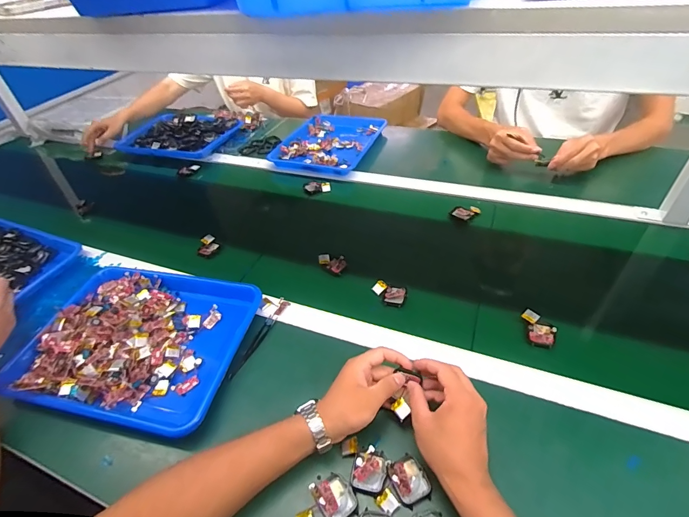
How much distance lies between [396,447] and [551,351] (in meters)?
0.258

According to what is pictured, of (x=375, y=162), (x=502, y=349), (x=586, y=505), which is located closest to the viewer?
(x=586, y=505)

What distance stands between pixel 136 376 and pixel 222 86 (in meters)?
1.061

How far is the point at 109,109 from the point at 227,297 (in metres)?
1.119

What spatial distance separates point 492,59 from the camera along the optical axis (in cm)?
28.7

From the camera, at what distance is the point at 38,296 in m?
0.664

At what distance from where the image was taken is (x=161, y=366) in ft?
1.708

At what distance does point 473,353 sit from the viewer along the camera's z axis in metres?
0.531

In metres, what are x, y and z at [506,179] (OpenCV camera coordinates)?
(0.390, -0.191, 0.893)

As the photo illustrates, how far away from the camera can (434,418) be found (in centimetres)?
39.0

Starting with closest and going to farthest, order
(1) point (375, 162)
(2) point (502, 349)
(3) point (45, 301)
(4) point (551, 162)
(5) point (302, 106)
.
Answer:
(2) point (502, 349) < (3) point (45, 301) < (4) point (551, 162) < (1) point (375, 162) < (5) point (302, 106)

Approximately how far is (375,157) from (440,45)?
2.447ft

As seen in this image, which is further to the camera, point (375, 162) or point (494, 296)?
point (494, 296)

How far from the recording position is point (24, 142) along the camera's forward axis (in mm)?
1276

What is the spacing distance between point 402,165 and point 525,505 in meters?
0.801

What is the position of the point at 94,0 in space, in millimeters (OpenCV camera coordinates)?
(-257, -265, 370)

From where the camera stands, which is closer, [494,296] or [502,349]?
[502,349]

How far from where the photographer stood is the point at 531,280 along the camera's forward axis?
1.137 m

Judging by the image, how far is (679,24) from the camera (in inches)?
9.71

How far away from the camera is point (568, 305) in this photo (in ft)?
3.224

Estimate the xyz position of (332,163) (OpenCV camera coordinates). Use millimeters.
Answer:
(-31, -239, 919)

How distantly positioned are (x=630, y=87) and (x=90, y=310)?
2.431 feet

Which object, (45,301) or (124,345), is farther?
(45,301)
